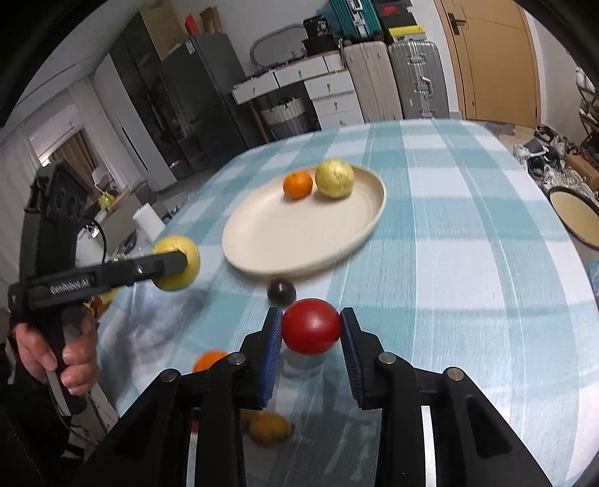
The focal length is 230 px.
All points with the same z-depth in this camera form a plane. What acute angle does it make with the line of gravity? Approximately 39 deg.
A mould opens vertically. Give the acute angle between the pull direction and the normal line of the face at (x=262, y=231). Approximately 2 deg.
